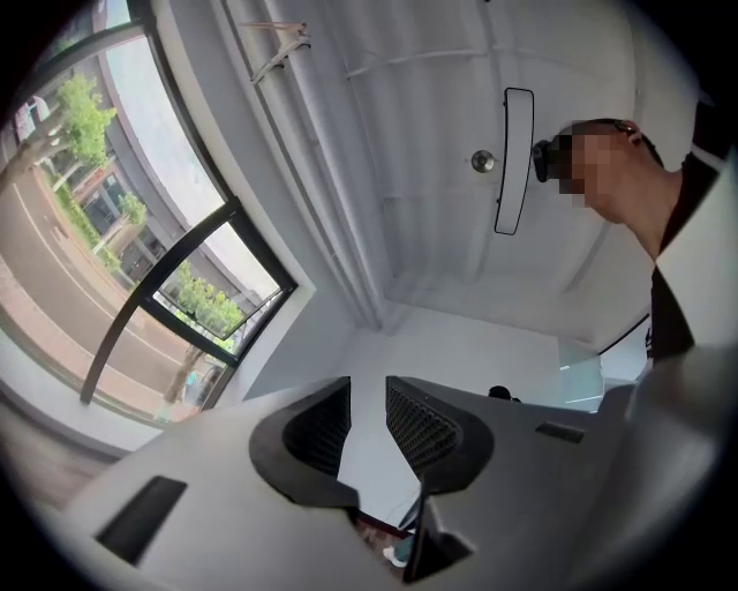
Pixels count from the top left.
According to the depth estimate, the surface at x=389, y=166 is 166.4 cm from the camera.
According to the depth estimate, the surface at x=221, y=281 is 106.3 cm from the camera.
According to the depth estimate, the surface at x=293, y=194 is 102.5 cm from the camera.
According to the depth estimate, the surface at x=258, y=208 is 91.2 cm from the camera.
